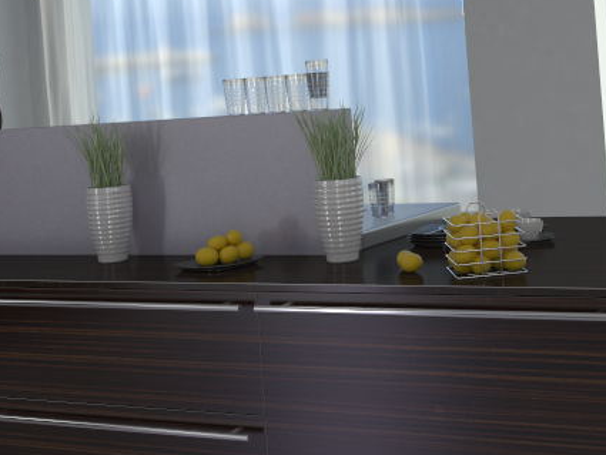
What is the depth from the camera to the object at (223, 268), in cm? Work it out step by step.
Opposite edges: (175, 267), (259, 264)
Physical span across the line of sight ≈ 25.7 cm
Apparent span = sqrt((259 - 175)^2 + (267 - 264)^2) = 84 px
Focal length ≈ 1260 px
Depth = focal length * physical span / apparent span = 1260 * 25.7 / 84 = 385.5 cm
